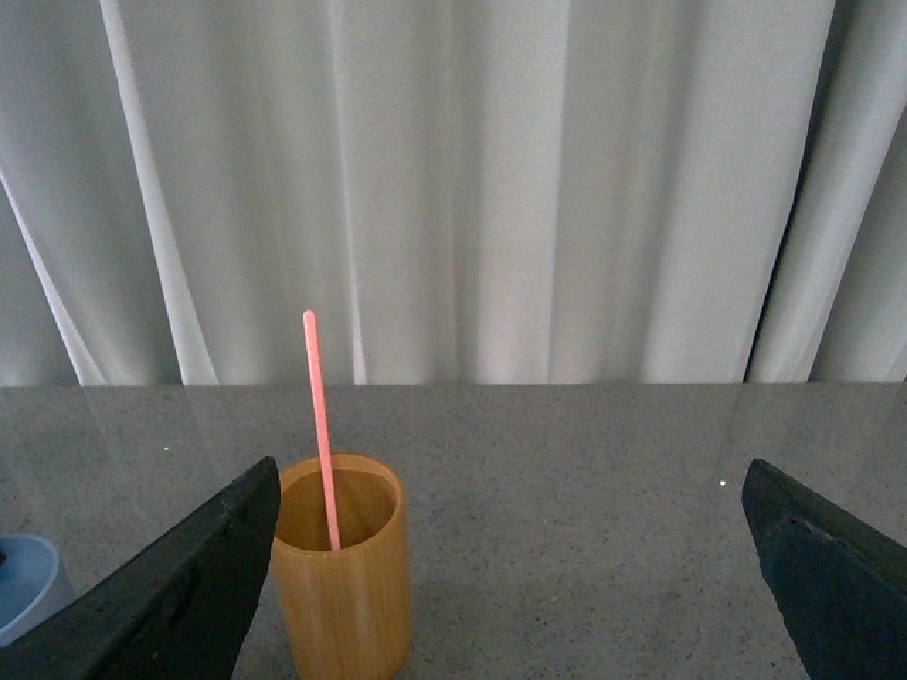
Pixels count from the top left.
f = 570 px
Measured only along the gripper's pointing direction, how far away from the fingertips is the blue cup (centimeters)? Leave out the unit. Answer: 14.3
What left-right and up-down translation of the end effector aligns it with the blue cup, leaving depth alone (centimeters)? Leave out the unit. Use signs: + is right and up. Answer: -26.7, -22.0
